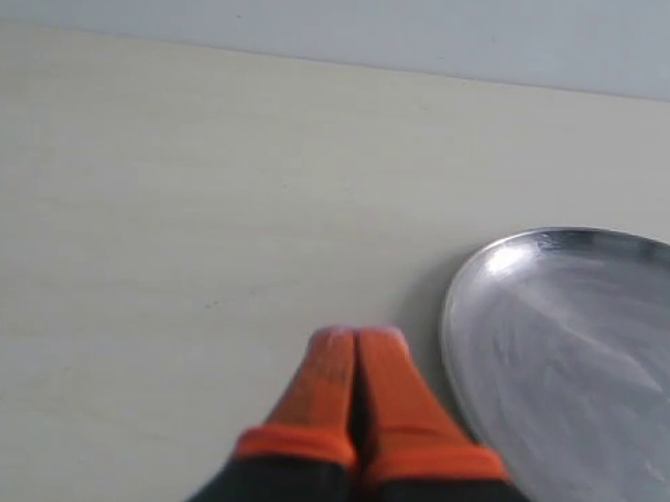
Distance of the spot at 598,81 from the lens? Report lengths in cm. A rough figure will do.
about 69 cm
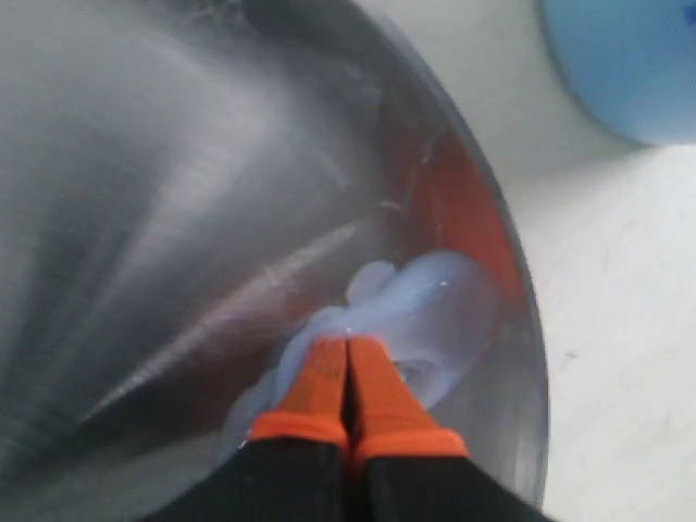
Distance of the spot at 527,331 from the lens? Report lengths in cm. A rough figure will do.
about 13 cm
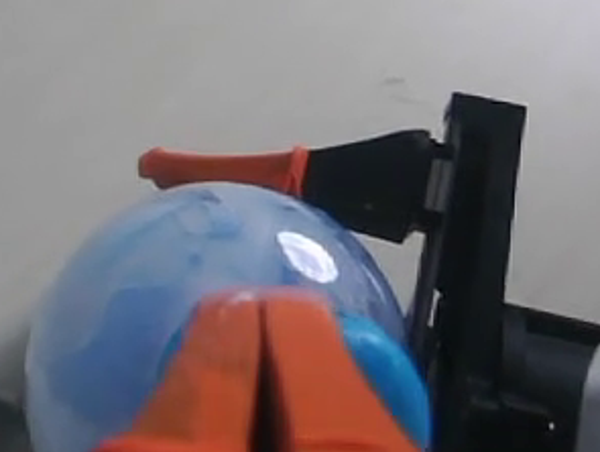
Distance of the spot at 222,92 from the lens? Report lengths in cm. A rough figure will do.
about 43 cm
